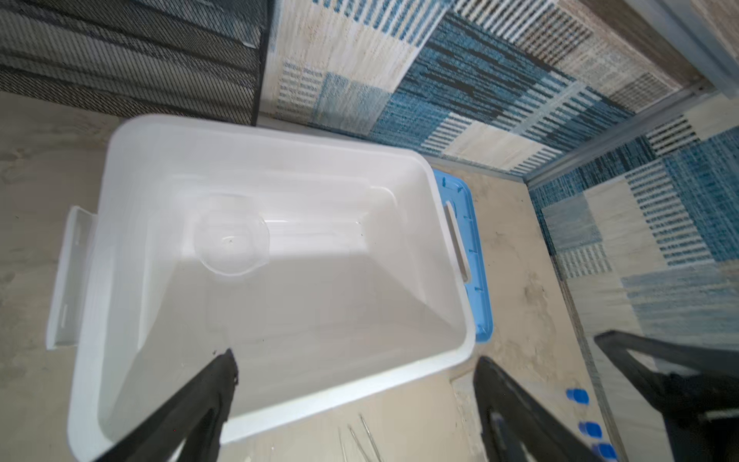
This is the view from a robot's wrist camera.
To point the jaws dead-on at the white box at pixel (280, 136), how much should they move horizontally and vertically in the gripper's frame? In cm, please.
Left 7.4 cm, then up 4.2 cm

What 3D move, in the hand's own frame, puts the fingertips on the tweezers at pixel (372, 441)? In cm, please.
Right 2.8 cm, then down 33.2 cm, then forward 13.5 cm

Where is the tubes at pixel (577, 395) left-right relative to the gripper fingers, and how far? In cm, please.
Right 29.6 cm

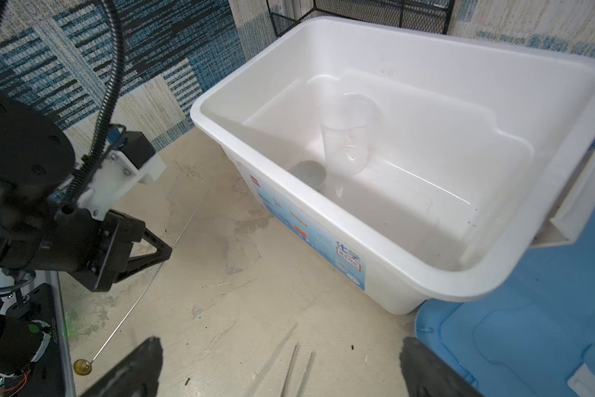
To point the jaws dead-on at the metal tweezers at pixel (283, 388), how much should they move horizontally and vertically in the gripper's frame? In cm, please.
Right 0.4 cm, then down 19.6 cm

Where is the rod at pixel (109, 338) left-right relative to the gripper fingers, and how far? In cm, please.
Left 24.3 cm

